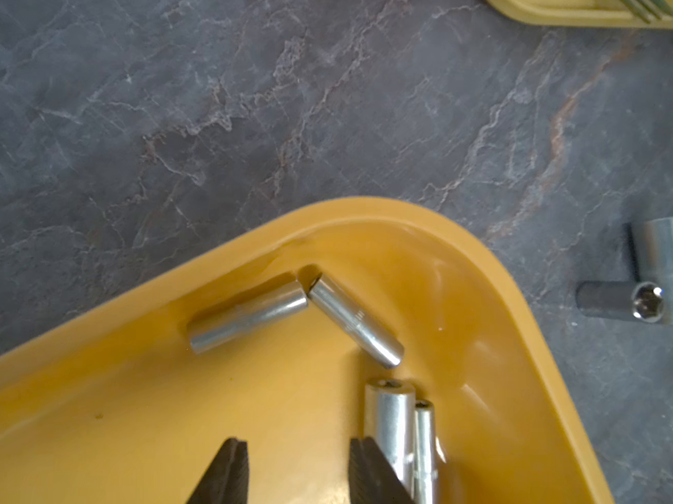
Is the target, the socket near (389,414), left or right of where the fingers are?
I'd say right.

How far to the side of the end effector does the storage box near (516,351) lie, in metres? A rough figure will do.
0.06 metres to the right.

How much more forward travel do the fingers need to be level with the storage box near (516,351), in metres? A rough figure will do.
About 0.01 metres along the axis.

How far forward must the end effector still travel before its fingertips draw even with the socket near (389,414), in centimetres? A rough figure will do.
3 centimetres more.

